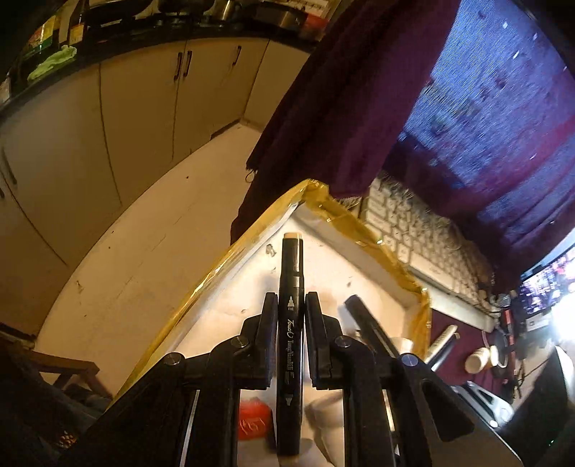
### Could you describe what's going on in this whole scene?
A dark gripper is holding or lining up with a slim black pen-like object above an open box edged with yellowish tape. Other items lie in the box, and a keyboard and dark purple fabric are beside it. Cabinets with a dark countertop stand across a pale floor in the background.

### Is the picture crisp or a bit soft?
A bit soft and grainy

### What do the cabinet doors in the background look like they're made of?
They look like wood or a wood-effect laminate.

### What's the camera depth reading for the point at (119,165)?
64.4cm.

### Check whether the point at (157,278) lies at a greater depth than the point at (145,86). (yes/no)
Yes.

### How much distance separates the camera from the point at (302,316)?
12.0cm.

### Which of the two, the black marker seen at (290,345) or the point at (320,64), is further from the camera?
The point at (320,64).

